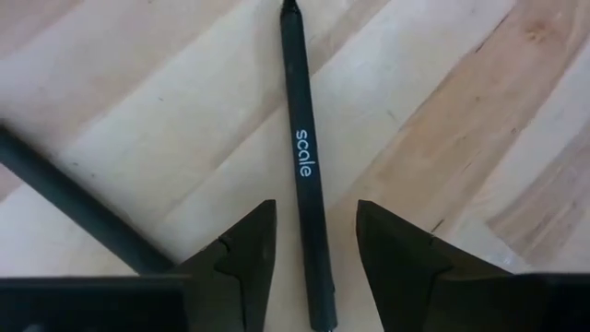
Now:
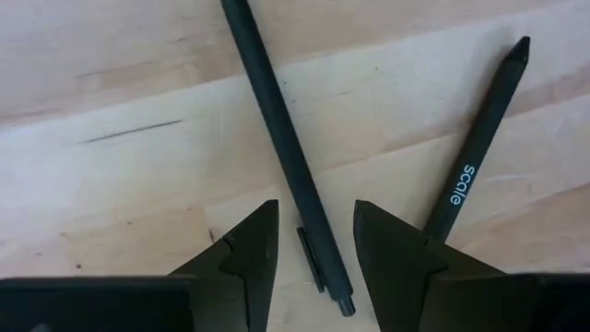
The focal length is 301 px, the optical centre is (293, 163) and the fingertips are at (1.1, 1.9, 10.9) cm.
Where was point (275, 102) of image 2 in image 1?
[66, 191]
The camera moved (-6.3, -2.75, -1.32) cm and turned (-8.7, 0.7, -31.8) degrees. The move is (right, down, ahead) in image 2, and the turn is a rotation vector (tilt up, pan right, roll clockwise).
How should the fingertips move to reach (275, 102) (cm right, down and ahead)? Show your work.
In image 1: (66, 191)
Lens distortion: small
Without the rotation = (66, 191) rotated by (8.7, -0.7, 31.8) degrees = (86, 18)
Shift in x = 86 - 275 = -189 px
Pixels from centre = 86 - 293 = -207 px
Depth = (focal length * move right - pixels from centre * move ahead) / shift = (301 * (-6.3) - (-207) * (-1.32)) / (-189) = (-1896.3 - 273.24) / (-189) = -2169.54 / (-189) = 11.5 cm
Right of the camera = (x - centre x) * depth / focal length = (275 - 293) * 11.5 / 301 = -0.7 cm
Down from the camera = (y - centre y) * depth / focal length = (102 - 163) * 11.5 / 301 = -2.3 cm
Offset = (right, down, depth) - fingertips = (-0.7, -2.3, 11.5) - (1.1, 1.9, 10.9) = (-1.8, -4.2, 0.6) cm
Between the fingers? no
